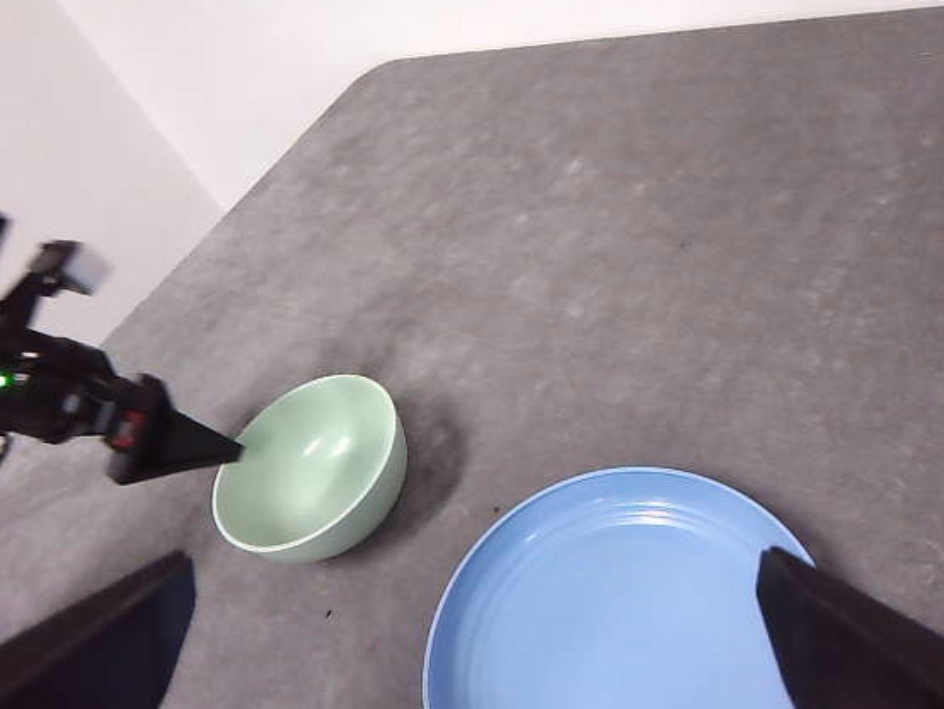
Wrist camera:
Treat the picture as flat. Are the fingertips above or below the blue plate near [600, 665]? Above.
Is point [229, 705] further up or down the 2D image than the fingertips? Down.
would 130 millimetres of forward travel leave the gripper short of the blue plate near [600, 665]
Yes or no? Yes.
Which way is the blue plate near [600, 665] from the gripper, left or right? right
